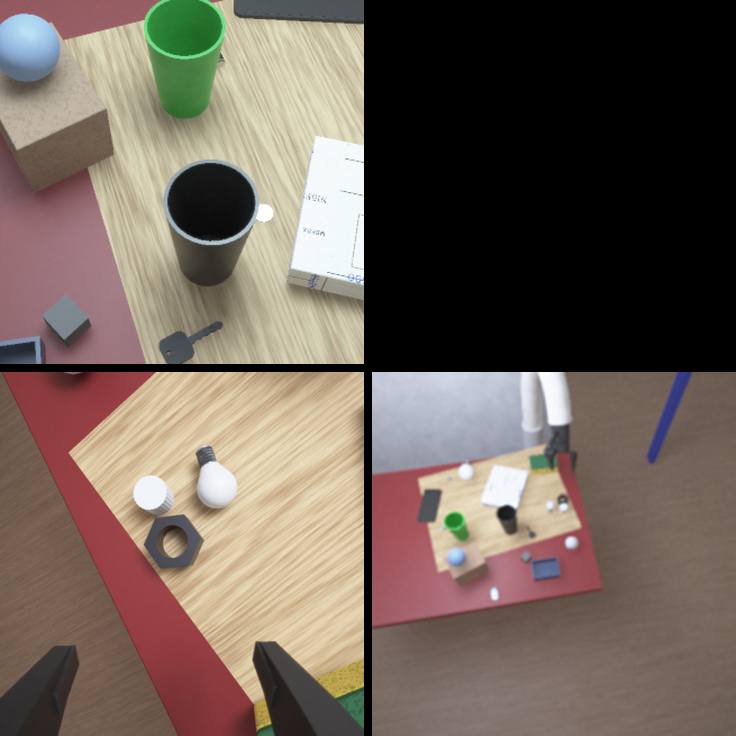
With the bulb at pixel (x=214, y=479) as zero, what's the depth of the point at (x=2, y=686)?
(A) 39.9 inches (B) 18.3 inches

A

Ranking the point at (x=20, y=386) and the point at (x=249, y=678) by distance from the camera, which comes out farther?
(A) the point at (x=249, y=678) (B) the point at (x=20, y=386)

B

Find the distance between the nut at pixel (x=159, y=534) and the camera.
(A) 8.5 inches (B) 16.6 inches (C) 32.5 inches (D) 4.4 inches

A

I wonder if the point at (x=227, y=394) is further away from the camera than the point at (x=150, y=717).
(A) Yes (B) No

B

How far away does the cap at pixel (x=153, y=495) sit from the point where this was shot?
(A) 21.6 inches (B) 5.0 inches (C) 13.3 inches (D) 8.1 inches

D

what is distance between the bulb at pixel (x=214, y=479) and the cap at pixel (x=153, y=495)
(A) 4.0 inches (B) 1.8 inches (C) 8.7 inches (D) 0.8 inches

B

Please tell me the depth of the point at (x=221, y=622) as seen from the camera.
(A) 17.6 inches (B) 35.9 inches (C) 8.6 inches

C

